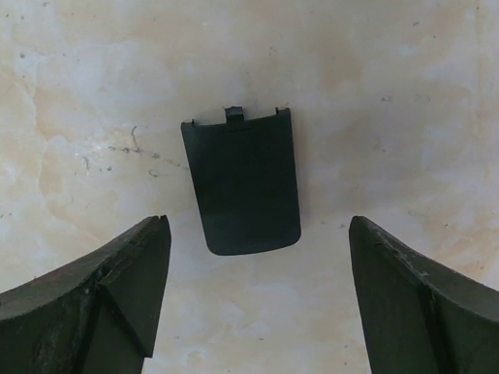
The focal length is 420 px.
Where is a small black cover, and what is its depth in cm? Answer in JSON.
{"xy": [240, 150], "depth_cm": 14.9}
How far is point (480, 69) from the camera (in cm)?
14.8
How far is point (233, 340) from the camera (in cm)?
19.8
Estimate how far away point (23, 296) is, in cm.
8.0
